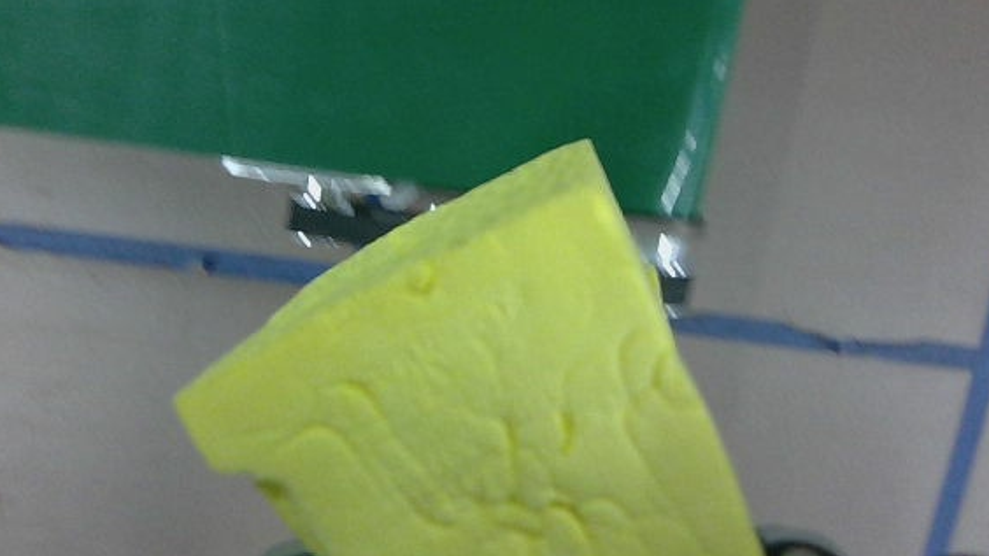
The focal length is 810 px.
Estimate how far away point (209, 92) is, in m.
0.215
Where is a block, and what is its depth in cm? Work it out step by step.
Location: (490, 456)
Opposite edges: (312, 551), (685, 367)
Size in the image = sqrt((685 - 312)^2 + (551 - 367)^2) = 416 px
True size: about 5.5 cm
Distance from the camera = focal length * true size / size in the image = 810 * 5.5 / 416 = 10.7 cm
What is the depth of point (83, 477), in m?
0.311
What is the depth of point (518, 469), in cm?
10.6
